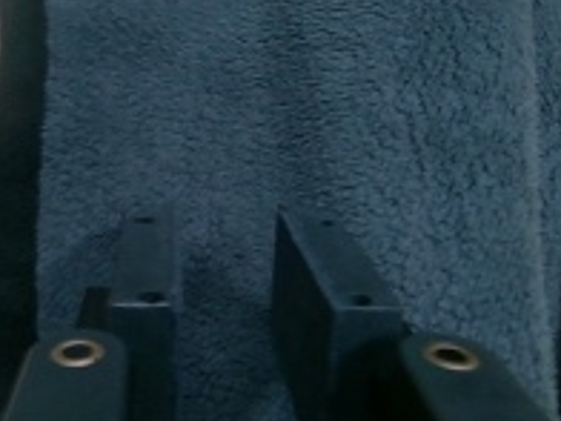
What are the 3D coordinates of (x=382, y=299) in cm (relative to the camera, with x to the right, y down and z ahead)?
(1.2, 1.1, 7.7)

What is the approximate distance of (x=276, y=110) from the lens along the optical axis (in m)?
0.120

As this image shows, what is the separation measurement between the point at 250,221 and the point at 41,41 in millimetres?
61

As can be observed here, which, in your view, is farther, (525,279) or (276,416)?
(525,279)

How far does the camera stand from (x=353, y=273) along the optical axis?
0.272 feet

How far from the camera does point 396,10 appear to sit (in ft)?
0.456

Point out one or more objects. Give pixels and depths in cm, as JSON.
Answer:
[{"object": "cloth", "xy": [307, 64], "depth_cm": 12.6}]

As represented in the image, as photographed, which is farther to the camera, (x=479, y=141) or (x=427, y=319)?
(x=479, y=141)

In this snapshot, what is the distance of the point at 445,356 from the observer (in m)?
0.074

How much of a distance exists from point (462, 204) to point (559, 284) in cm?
3.8

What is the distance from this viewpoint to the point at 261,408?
0.092 metres

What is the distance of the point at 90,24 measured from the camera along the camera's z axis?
0.427 ft

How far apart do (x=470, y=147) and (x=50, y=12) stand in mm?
90

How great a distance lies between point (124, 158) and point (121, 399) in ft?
0.198

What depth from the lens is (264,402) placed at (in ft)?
0.303

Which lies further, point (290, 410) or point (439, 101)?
point (439, 101)

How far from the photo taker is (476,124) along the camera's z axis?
0.425ft

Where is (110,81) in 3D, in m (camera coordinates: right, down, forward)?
(-0.036, -0.027, 0.126)
